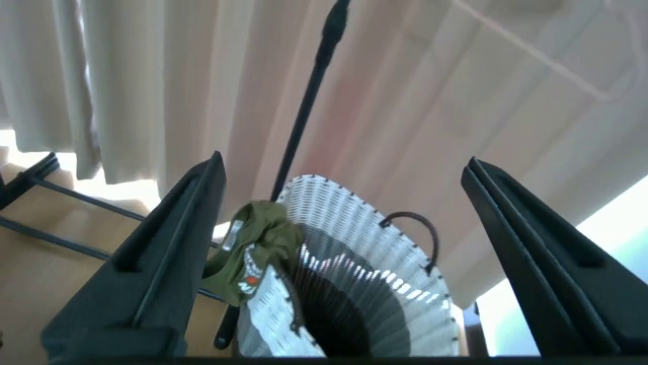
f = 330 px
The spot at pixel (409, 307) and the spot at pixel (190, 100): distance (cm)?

72.0 centimeters.

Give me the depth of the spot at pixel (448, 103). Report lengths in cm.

82.4 centimeters.

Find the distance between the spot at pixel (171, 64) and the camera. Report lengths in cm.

78.7 centimeters.

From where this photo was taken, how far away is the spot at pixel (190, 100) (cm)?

83.9 centimeters.

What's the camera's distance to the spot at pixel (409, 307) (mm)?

688 millimeters.

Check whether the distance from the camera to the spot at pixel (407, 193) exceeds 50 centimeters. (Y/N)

Y.

